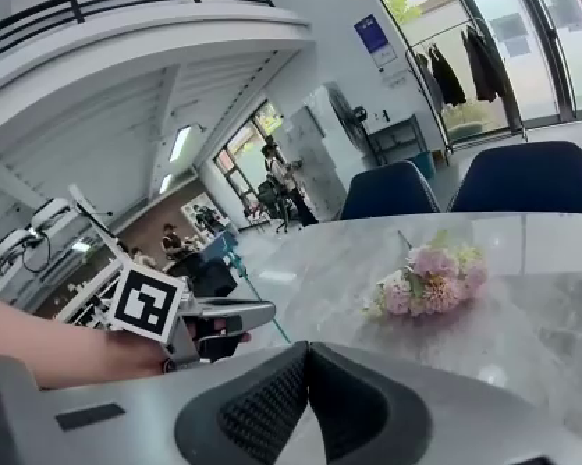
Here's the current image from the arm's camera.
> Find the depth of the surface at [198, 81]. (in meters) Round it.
2.7
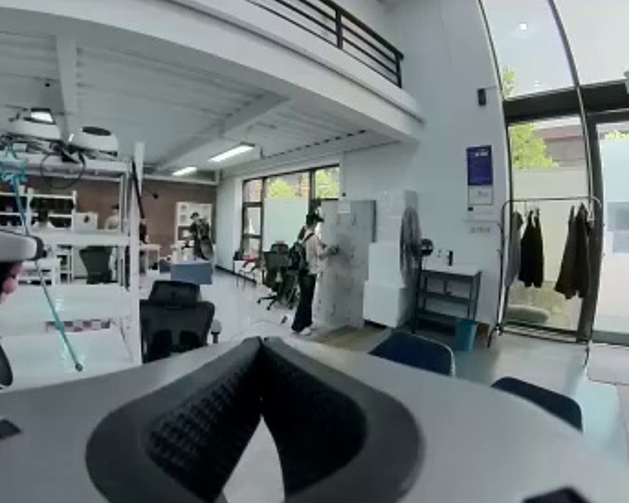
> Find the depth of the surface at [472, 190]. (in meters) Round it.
3.6
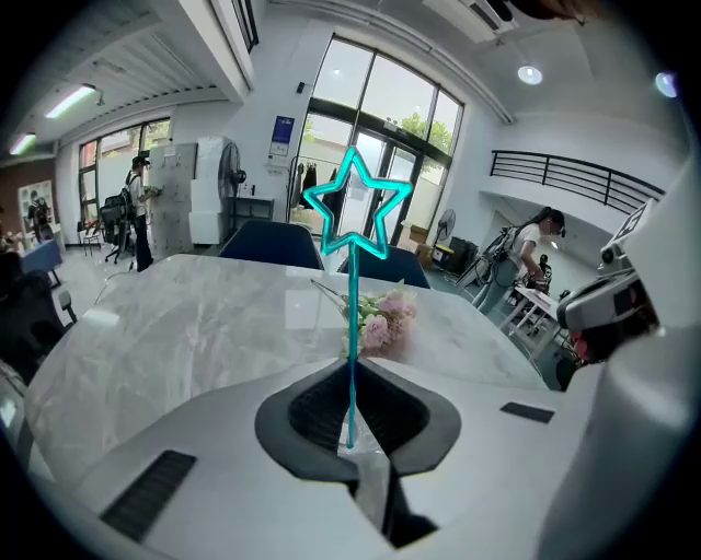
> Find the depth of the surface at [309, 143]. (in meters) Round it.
2.8
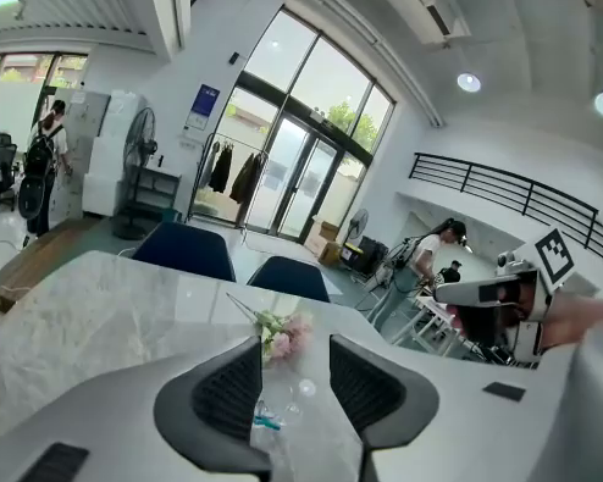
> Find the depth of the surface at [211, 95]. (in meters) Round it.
2.5
